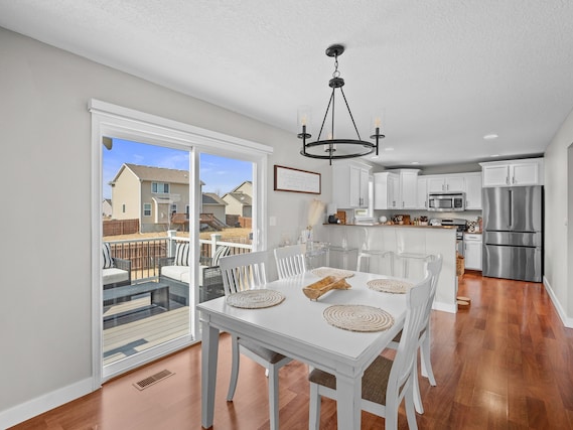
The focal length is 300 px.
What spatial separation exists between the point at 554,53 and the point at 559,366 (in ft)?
8.08

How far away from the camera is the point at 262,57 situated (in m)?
2.17

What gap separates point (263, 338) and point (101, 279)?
1.47m

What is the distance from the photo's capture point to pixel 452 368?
2.51 metres

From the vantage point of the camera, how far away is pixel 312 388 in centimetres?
156

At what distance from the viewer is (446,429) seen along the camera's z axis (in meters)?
1.81

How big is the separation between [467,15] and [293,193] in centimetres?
280

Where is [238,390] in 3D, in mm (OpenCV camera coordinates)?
(-355, 1290, 2245)

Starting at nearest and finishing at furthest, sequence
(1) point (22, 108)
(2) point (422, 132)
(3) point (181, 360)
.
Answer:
(1) point (22, 108) < (3) point (181, 360) < (2) point (422, 132)

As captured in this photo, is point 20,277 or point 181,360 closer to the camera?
point 20,277

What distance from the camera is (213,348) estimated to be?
185 centimetres

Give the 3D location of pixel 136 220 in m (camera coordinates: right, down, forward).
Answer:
(-1.28, 0.04, 2.62)

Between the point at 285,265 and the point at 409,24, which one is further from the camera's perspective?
the point at 285,265

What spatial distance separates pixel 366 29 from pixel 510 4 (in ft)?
2.41

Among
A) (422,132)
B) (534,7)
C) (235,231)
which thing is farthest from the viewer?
(422,132)

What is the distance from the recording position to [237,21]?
1.76 metres

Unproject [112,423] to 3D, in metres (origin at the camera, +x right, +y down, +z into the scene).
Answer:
(-1.08, 1.29, 1.90)

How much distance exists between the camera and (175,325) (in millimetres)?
2988

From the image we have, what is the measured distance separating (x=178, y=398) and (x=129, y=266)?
1.14 metres

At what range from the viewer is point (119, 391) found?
2.23m

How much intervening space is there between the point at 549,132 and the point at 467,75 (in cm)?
276

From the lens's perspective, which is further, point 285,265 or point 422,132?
point 422,132

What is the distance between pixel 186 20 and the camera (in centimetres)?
176
